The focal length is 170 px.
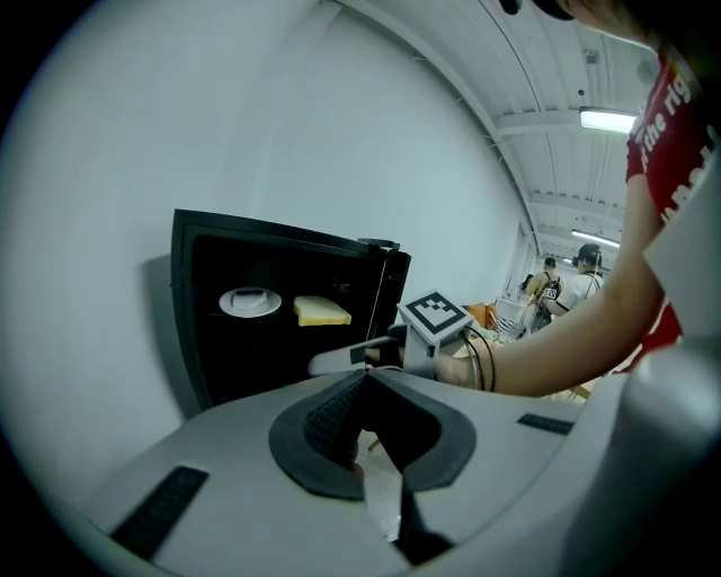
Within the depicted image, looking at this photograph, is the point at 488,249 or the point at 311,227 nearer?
the point at 311,227

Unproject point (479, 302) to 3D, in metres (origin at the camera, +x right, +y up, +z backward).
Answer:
(1.694, -0.245, -2.234)

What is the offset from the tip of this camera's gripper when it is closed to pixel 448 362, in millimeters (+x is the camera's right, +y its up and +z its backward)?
(79, -25, -47)

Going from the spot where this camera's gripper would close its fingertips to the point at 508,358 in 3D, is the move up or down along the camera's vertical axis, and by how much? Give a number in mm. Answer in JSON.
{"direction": "down", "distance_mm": 24}

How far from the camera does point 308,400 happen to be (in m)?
0.068

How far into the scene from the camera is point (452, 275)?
5.272 ft

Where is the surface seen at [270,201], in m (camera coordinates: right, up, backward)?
(-0.416, 0.378, -0.657)

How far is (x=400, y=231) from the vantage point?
1.104m

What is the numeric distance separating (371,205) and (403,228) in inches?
11.76

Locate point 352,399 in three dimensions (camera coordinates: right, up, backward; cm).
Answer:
(-0.7, -6.4, -8.6)

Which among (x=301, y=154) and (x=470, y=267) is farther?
(x=470, y=267)

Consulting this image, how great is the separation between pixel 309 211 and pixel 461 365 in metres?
0.841

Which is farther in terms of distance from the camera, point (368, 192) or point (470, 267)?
point (470, 267)

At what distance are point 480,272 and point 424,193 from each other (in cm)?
146.3

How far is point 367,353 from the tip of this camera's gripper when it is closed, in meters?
0.067

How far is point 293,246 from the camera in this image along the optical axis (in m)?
0.262

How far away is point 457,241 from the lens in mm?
1504

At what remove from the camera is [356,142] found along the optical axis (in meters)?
0.765

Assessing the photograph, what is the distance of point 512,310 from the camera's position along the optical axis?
7.845ft

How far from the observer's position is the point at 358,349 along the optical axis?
0.175m

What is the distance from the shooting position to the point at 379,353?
0.173 m

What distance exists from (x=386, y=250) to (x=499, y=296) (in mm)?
3465

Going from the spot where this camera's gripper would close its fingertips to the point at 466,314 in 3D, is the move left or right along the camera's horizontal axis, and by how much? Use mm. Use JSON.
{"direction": "right", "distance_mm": 105}

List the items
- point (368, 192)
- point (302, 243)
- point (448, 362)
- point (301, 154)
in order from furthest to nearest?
point (368, 192)
point (301, 154)
point (302, 243)
point (448, 362)

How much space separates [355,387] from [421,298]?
0.463ft

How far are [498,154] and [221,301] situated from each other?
3060 millimetres

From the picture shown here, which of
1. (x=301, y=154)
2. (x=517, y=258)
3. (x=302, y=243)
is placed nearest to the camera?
(x=302, y=243)
